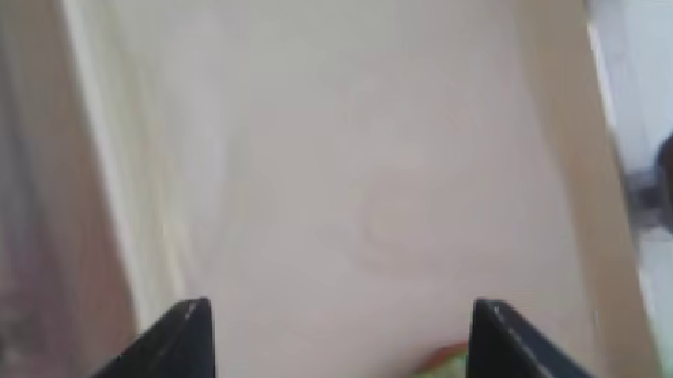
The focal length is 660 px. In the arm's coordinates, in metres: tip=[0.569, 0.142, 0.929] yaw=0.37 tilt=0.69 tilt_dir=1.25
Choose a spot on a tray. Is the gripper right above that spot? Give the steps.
Tray: at (312, 148)
Where the gripper would land: (159, 298)
Offset right in the picture: about 0.064 m
Offset up in the picture: about 0.062 m
Picture right, in the arm's axes = (cos(yaw), sin(yaw)) = (cos(0.37), sin(0.37)) = (0.932, 0.362)
Picture up, in the arm's axes = (-sin(yaw), cos(yaw)) = (-0.362, 0.932)
Move = offset right * picture right + offset up * picture up = 0.064 * (0.932, 0.362) + 0.062 * (-0.362, 0.932) = (0.037, 0.081) m
New position = tip + move = (0.569, 0.142) + (0.037, 0.081) = (0.606, 0.223) m
Distance to move = sqrt(0.037^2 + 0.081^2) = 0.089 m
Lined up (within 0.02 m)? 0.089 >= 0.02, so no
